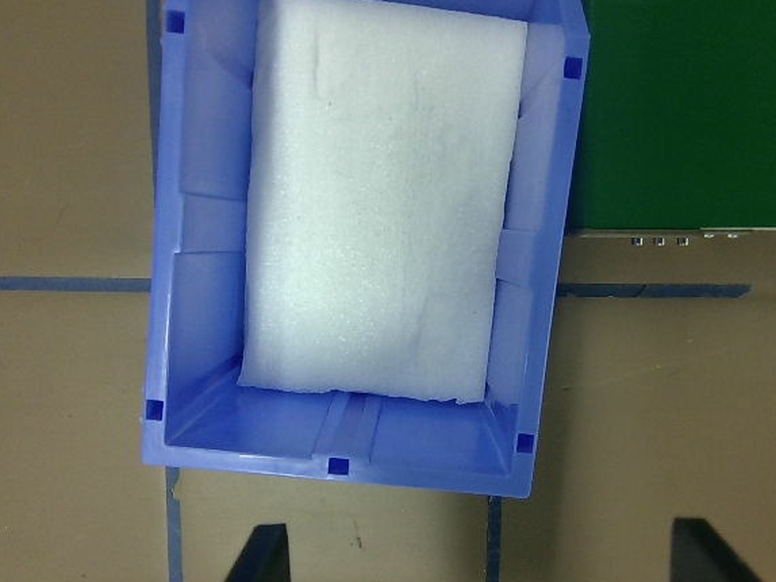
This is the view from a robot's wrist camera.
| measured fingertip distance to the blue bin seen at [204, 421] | 24cm. |
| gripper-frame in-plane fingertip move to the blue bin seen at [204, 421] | 14cm left; 3cm down. |
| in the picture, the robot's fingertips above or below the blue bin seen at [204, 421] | Below. |
